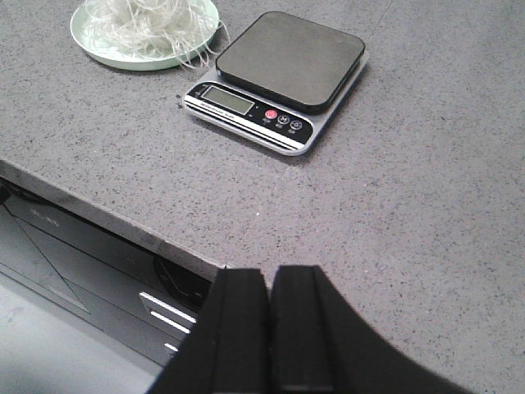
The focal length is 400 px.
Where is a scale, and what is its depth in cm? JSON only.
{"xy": [277, 84], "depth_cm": 42.6}
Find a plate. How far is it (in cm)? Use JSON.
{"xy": [108, 53], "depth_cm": 48.2}
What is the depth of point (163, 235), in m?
0.350
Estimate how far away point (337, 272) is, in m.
0.335
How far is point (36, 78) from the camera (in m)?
0.468
